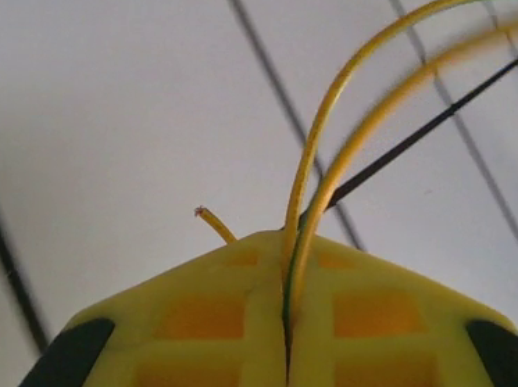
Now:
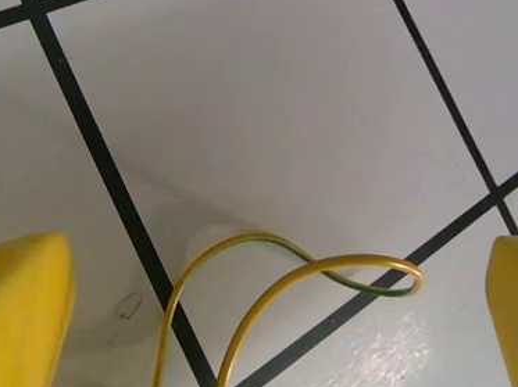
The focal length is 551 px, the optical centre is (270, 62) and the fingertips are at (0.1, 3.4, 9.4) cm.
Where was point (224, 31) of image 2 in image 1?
[84, 26]
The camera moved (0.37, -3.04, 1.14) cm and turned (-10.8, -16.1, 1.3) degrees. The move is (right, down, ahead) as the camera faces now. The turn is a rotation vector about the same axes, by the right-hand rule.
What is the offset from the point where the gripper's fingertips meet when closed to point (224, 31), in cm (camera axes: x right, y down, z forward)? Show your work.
In image 1: (84, 26)
Lens distortion: small
With the camera's turn undone = (84, 26) rotated by (10.8, 16.1, -1.3) degrees = (241, -74)
Parallax in y = -74 - 31 = -105 px
Pixels from centre = -74 - 62 = -136 px
Depth = (focal length * move down - pixels from centre * move ahead) / parallax = (551 * (-3.04) - (-136) * 1.14) / (-105) = (-1675.04 - (-155.04)) / (-105) = -1520 / (-105) = 14.5 cm
Right of the camera = (x - centre x) * depth / focal length = (224 - 270) * 14.5 / 551 = -1.2 cm
Down from the camera = (y - centre y) * depth / focal length = (31 - 62) * 14.5 / 551 = -0.8 cm
Offset = (right, down, depth) - fingertips = (-1.2, -0.8, 14.5) - (0.1, 3.4, 9.4) = (-1.3, -4.2, 5.1) cm
If I closed now, would that point be between the fingertips? no
